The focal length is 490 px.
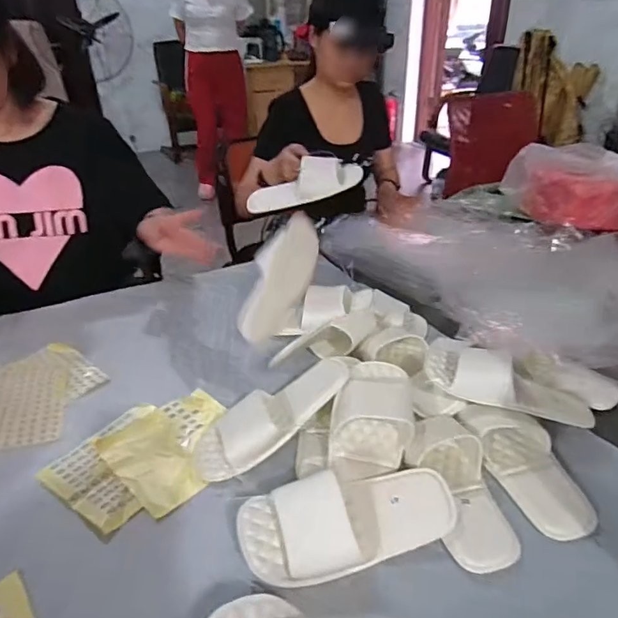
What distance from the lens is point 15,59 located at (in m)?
0.894

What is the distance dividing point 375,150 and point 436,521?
1.168 meters

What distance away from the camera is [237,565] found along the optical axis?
1.795ft

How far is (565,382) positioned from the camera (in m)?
0.726

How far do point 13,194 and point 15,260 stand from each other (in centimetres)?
13.3

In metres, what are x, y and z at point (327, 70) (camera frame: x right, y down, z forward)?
(0.048, -0.621, 1.277)

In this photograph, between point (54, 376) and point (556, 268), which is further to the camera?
point (556, 268)

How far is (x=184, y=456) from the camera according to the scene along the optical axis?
2.173 ft

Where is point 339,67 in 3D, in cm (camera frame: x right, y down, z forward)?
(8.1, -62.9, 127.3)

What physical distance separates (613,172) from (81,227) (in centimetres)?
131.4

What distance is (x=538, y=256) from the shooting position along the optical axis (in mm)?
1094

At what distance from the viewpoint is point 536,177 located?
4.445ft

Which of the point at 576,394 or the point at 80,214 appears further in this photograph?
the point at 80,214

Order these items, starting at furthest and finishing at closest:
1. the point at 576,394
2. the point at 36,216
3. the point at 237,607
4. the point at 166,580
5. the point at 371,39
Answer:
the point at 371,39, the point at 36,216, the point at 576,394, the point at 166,580, the point at 237,607

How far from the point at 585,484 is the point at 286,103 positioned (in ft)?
3.731

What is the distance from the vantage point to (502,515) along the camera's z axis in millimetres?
551

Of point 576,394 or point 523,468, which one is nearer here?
point 523,468

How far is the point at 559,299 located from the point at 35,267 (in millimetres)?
1129

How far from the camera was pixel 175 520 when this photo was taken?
583 millimetres

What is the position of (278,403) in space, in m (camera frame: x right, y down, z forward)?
(-0.041, 0.128, 0.671)

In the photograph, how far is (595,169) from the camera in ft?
4.183

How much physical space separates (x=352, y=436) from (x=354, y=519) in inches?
4.26

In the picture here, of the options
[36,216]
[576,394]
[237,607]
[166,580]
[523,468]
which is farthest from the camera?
[36,216]
